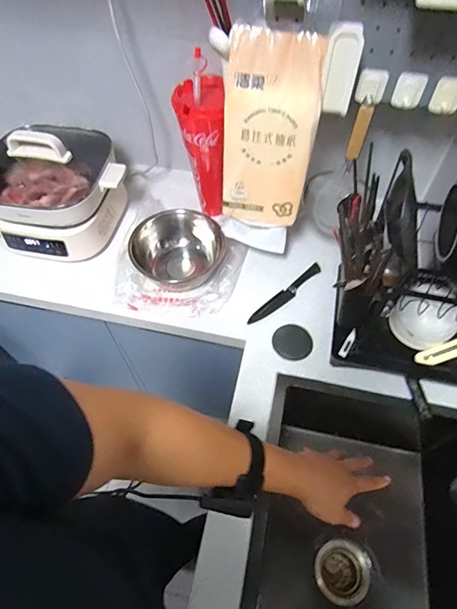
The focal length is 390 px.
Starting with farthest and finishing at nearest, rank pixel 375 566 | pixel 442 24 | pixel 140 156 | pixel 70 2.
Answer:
1. pixel 140 156
2. pixel 70 2
3. pixel 375 566
4. pixel 442 24

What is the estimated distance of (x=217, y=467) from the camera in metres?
0.415

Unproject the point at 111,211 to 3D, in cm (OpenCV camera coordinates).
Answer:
(-28.5, -22.8, 94.2)

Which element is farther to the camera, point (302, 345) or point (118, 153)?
point (118, 153)

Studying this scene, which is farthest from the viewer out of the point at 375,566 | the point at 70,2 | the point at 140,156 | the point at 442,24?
the point at 140,156

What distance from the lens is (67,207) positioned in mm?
809

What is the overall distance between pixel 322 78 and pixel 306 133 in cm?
8.3

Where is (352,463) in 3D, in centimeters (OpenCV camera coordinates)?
(17.7, 22.8, 55.2)

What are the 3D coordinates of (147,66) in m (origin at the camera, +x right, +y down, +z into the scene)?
(-0.177, -0.522, 0.845)

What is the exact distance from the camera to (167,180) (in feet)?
3.572

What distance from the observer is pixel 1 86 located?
3.486 feet

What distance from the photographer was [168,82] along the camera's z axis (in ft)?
2.857

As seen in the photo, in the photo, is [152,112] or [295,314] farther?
[152,112]

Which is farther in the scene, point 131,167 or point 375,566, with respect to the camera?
point 131,167

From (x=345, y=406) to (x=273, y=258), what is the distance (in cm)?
38.3

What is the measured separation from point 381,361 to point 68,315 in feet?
2.291

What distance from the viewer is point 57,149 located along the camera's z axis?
85.1cm

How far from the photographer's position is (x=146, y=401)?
0.364 meters

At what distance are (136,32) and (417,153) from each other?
0.663 meters

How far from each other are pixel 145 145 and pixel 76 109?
0.214 meters

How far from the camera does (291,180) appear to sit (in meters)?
0.726

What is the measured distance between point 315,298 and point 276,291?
0.285 feet

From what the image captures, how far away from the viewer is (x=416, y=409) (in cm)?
73.6
